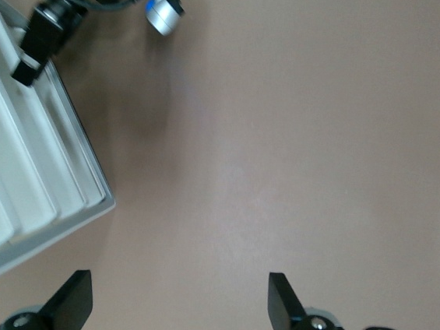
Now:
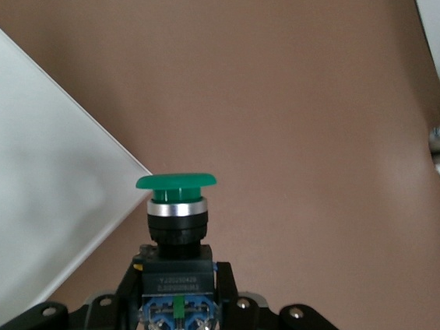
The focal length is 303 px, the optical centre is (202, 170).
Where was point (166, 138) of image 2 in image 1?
[263, 103]
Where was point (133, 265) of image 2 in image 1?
on the gripper
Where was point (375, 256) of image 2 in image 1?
[406, 281]
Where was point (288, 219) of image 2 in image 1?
[340, 214]
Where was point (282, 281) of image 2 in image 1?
[312, 264]
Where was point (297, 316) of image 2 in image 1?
on the gripper
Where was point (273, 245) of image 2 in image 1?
[317, 231]
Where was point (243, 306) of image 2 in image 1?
on the gripper
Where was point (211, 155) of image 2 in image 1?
[295, 133]
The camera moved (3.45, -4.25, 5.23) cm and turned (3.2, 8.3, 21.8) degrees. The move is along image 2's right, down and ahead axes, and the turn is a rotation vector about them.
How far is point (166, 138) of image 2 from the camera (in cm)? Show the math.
Match in image 1: (263, 103)
Lens distortion: small
Corrected for the turn = (263, 103) rotated by (-3.2, -8.3, -21.8) degrees = (194, 112)
Parallax in x = 194 - 166 = 28 px
Pixels from centre = 194 - 202 = -8 px
Depth = (focal length * move right - pixels from centre * move ahead) / parallax = (303 * 3.45 - (-8) * 5.23) / 28 = (1045.35 - (-41.84)) / 28 = 1087.19 / 28 = 38.8 cm
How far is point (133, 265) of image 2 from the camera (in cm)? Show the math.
Match in image 1: it moves with the camera, so can't triangulate
Estimated depth ~ 14.7 cm
